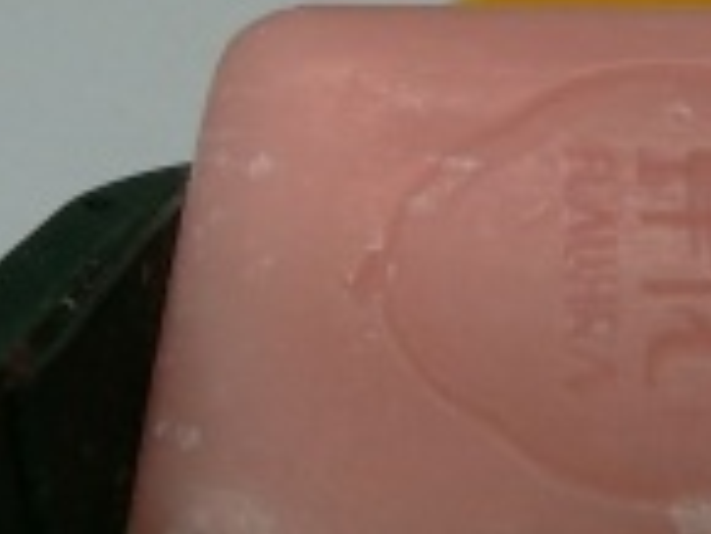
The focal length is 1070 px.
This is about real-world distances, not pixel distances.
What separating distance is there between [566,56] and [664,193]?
1.4 centimetres

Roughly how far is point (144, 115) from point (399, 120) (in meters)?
0.199

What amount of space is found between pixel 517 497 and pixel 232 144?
0.035 meters

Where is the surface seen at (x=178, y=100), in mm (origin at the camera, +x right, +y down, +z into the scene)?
(-42, -41, 271)

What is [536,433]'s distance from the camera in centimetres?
7.1

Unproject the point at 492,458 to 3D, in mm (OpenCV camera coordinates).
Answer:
(9, 13, 71)

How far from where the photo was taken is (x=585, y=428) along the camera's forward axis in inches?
2.78

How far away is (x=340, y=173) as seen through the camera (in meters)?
0.082

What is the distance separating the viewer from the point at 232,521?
74mm

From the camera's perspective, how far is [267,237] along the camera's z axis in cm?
8.1

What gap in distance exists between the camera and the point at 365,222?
0.080m

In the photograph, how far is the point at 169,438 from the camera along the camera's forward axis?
0.254 ft

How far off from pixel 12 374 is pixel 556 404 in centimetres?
3.4

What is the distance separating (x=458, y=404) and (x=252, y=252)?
0.76 inches

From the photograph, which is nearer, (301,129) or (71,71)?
(301,129)

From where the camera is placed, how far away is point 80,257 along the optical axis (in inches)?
3.25

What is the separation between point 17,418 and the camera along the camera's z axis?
71 mm

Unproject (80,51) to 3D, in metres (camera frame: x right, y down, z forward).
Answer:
(-0.069, -0.057, 0.291)
